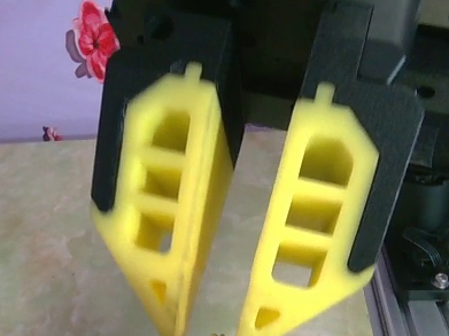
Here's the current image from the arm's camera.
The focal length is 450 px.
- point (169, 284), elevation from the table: 20 cm
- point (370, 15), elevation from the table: 25 cm
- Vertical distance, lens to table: 27 cm
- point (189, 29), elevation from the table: 25 cm
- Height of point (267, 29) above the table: 25 cm
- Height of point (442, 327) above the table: 0 cm
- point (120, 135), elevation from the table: 23 cm
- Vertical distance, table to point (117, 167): 22 cm
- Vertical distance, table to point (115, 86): 24 cm
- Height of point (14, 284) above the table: 0 cm
